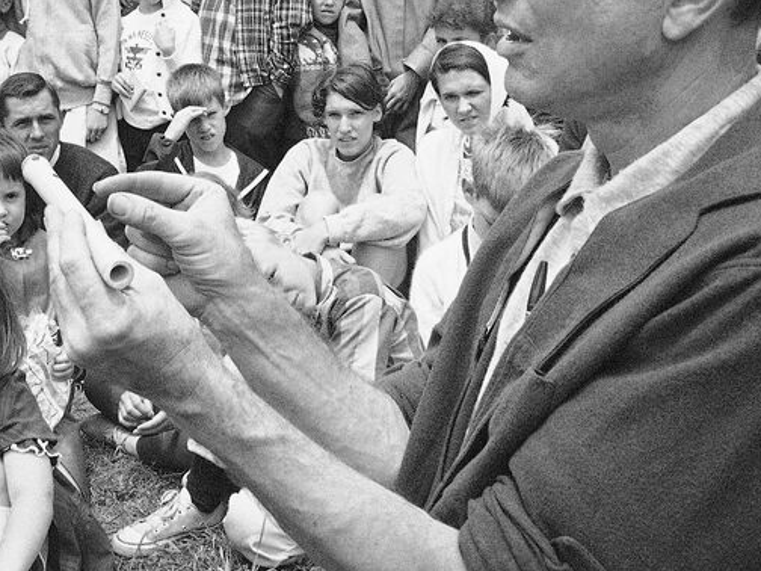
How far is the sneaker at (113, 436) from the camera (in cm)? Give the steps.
Edge pixels: (81, 422), (138, 453)
True span across the line of sight ≈ 26.6 cm
Span in the image = √((138 − 81)² + (453 − 422)²) = 65 px
Focal length ≈ 1220 px
Distance from the camera = focal length × true span / span in the image = 1220 × 26.6 / 65 = 499.3 cm
